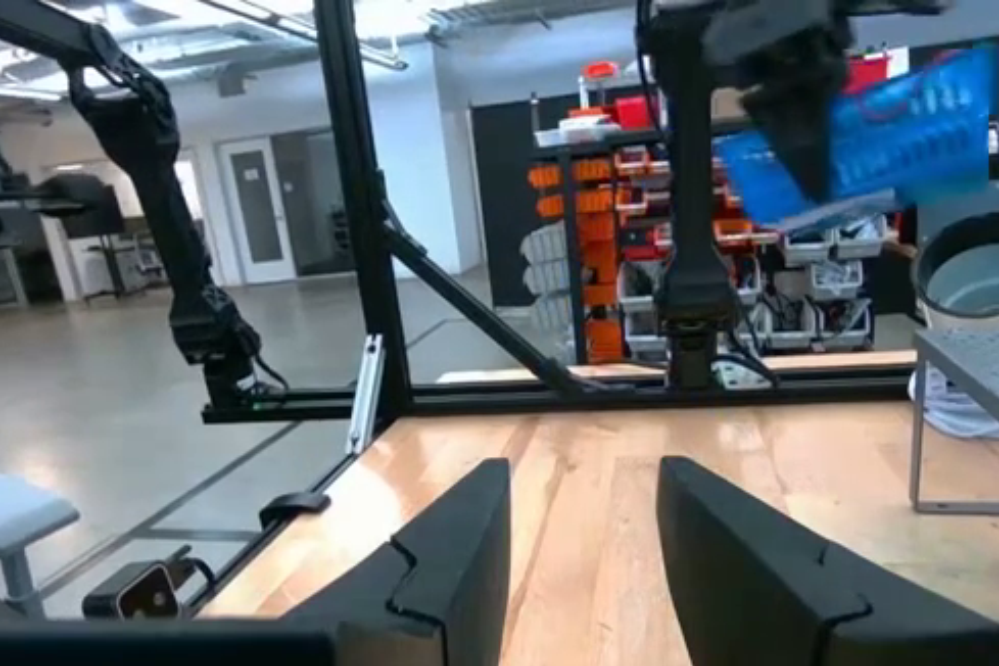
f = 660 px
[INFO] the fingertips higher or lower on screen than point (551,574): higher
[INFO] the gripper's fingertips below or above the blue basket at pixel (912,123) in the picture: below
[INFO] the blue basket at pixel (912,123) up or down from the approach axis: up
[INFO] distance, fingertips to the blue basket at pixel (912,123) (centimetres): 37.2
